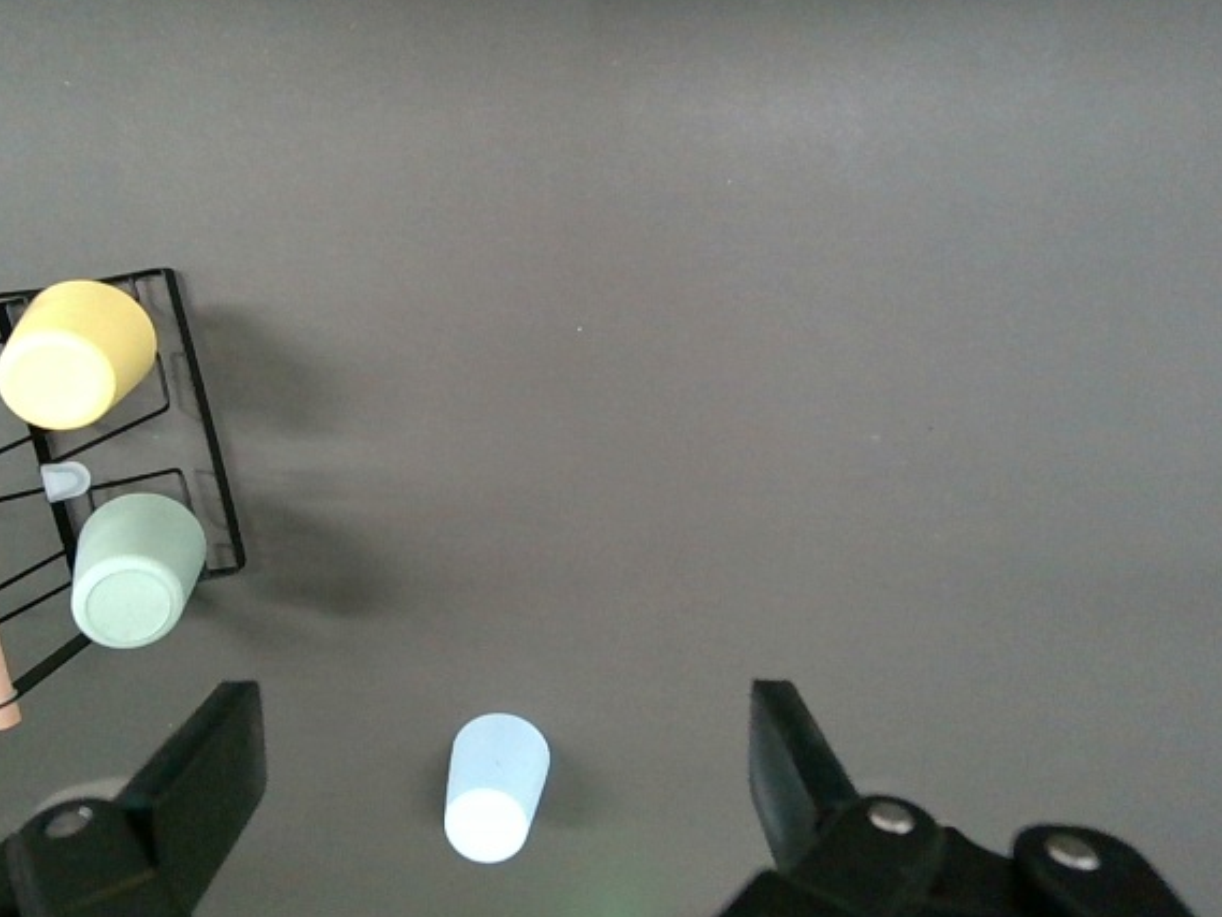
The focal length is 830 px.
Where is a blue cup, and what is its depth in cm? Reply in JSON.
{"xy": [497, 784], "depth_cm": 56.1}
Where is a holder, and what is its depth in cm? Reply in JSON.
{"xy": [196, 437], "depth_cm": 60.3}
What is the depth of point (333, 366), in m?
0.59
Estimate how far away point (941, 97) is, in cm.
52.8
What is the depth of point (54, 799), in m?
0.67
